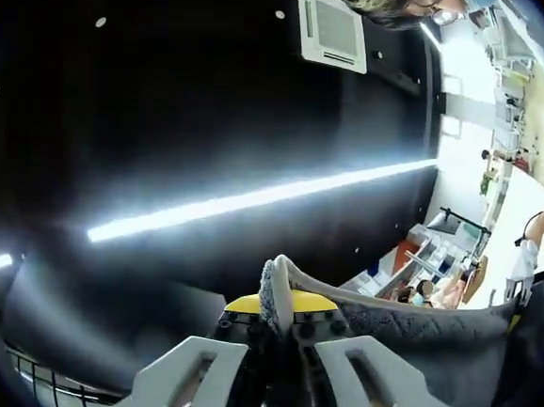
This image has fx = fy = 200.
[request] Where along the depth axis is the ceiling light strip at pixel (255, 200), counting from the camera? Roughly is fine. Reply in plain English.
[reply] It's roughly 1.9 m from the lens.
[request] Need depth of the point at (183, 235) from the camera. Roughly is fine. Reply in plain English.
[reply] I'd estimate 1.8 m.
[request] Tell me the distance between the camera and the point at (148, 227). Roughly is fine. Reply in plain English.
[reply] The depth is 1.5 m.
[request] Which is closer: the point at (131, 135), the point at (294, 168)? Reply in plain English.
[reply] Should be the point at (131, 135).
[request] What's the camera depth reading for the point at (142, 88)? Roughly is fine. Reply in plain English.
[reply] About 1.1 m from the camera.
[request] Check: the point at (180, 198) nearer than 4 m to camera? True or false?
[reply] true
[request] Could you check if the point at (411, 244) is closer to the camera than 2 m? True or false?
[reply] false
